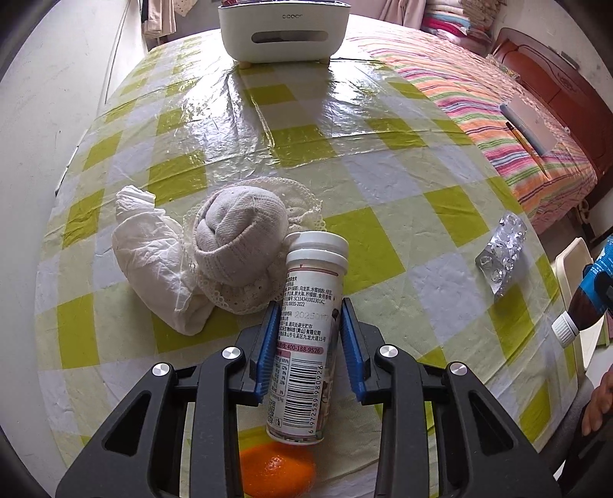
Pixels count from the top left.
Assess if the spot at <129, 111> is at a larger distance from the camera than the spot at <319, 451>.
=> yes
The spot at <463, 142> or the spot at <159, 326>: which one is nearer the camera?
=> Comparing the spot at <463, 142> with the spot at <159, 326>, the nearer to the camera is the spot at <159, 326>.
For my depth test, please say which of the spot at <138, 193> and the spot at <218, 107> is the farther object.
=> Of the spot at <138, 193> and the spot at <218, 107>, the more remote from the camera is the spot at <218, 107>.
